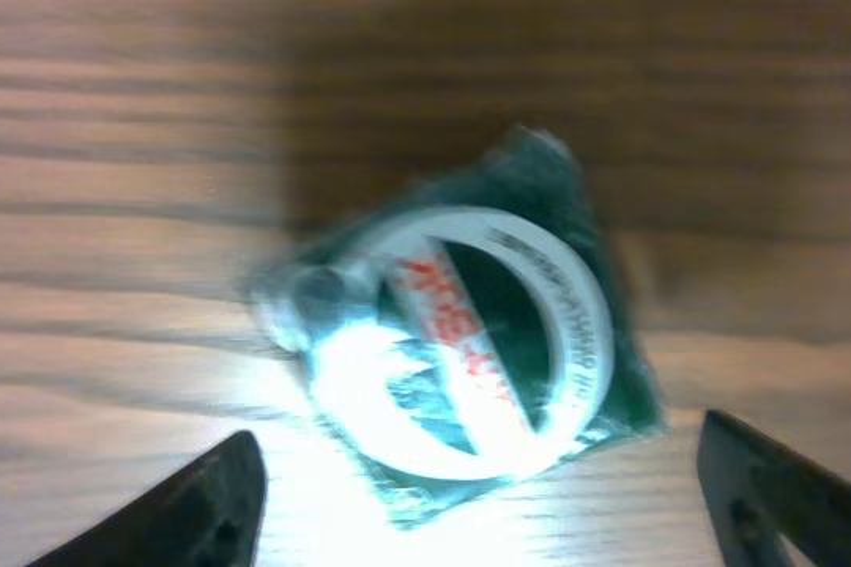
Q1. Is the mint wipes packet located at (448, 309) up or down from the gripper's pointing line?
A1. Up.

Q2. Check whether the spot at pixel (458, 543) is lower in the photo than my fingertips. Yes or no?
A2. Yes.

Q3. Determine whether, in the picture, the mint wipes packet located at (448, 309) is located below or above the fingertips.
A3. Above.

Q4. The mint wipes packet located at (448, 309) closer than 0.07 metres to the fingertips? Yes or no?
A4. Yes.

